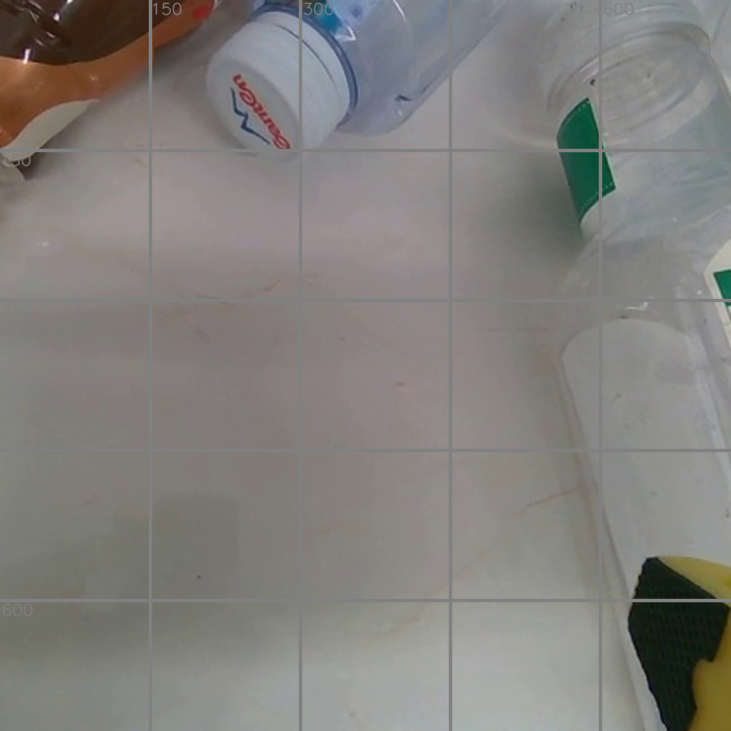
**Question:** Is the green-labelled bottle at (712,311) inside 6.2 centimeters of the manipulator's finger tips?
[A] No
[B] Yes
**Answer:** A

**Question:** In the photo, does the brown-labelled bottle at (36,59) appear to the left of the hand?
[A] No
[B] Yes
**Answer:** B

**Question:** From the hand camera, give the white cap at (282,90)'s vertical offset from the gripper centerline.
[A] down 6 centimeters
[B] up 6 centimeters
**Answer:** B

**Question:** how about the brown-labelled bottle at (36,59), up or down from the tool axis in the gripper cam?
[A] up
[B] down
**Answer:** A

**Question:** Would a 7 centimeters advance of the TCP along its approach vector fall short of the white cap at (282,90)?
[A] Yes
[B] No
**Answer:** A

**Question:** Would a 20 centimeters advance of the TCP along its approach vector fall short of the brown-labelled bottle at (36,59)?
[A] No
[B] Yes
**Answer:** A

